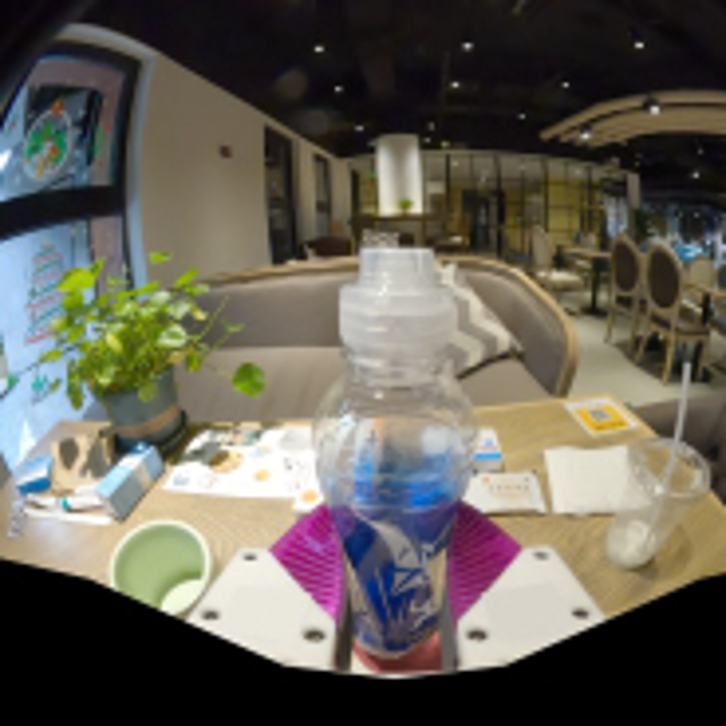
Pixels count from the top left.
Pick the farther one: the bench @ (507, 380) or pixel (341, 183).
pixel (341, 183)
Is pixel (641, 372) less than 0.8 m out from the lens? Write 1 for yes and 0 for no.
0
How far from the camera would you say pixel (570, 290) is (m)? Number only.
3.3
What's the 3D distance the bench @ (507, 380) to pixel (262, 183) (m)? Number only.
3.2
Need depth of pixel (660, 254) from the camera. Report lengths in m. Number only.
1.6
Give the depth of pixel (262, 183) relative to the camera. Report lengths in m. Number only.
3.1
